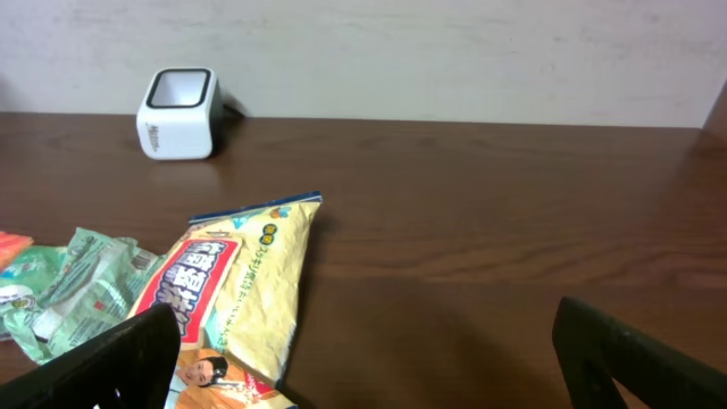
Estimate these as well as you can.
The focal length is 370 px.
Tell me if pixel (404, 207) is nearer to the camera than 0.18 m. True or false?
False
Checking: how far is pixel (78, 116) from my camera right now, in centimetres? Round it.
59 cm
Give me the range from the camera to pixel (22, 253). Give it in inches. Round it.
11 in
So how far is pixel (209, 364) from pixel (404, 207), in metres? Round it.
0.25 m
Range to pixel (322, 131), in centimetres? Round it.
55 cm
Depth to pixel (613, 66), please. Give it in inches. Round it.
21 in
